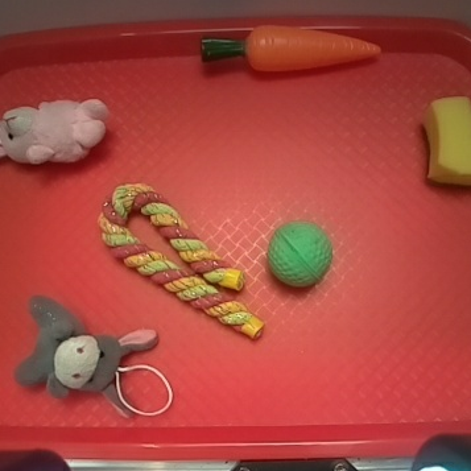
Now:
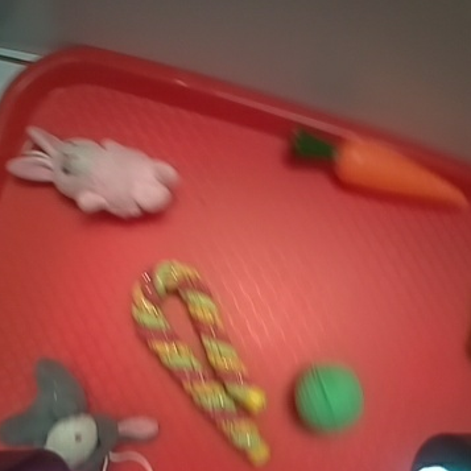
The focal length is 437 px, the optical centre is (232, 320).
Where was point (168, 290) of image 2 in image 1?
[128, 210]
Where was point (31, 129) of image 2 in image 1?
out of view
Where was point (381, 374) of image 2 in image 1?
[348, 226]
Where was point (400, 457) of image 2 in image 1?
[391, 296]
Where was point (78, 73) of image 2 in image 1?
[4, 62]
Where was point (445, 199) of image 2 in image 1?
[357, 54]
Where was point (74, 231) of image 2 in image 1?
[36, 190]
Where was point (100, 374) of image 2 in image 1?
[92, 302]
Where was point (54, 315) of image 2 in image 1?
[39, 266]
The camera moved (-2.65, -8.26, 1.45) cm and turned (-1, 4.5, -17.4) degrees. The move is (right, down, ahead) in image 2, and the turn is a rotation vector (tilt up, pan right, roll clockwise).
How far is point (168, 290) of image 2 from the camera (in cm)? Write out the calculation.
Same point in image 1: (128, 210)
Lens distortion: small
Corrected for the turn = (128, 210) rotated by (1, -4.5, 17.4) degrees = (131, 168)
Disparity in y = 168 - 290 = -122 px
Pixels from centre = 168 - 320 = -152 px
Depth = (focal length × move down - pixels from centre × move ahead) / disparity = (437 × (-8.26) - (-152) × 1.45) / (-122) = (-3609.62 - (-220.4)) / (-122) = -3389.22 / (-122) = 27.8 cm
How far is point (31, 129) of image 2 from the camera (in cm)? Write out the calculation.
Same point in image 1: out of view, so can't triangulate
Depth ≈ 27.6 cm
